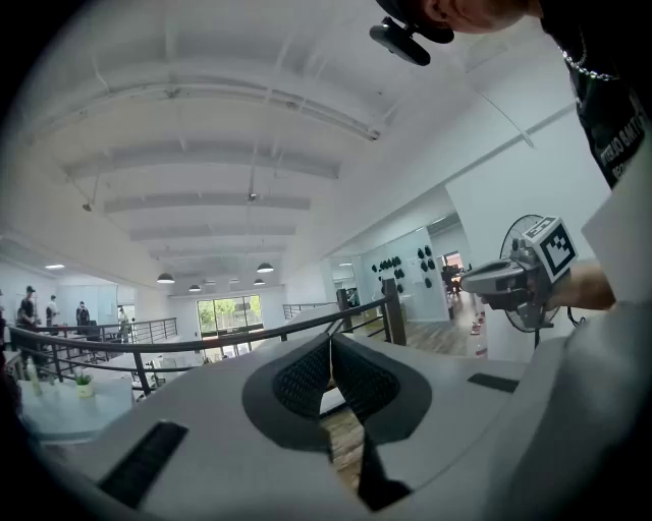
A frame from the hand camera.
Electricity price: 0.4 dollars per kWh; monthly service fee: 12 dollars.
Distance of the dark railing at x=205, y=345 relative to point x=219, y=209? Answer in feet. 11.8 feet
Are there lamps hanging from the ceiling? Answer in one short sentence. Yes, several lamps hang from the ceiling.
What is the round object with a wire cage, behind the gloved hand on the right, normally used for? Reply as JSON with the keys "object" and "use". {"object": "fan", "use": "moving air to cool people or a room"}
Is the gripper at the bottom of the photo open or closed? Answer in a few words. Slightly open, with nothing held.
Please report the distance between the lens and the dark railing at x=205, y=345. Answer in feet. 3.2 feet
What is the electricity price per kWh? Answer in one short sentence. The electricity price is 0.4 dollars per kWh.
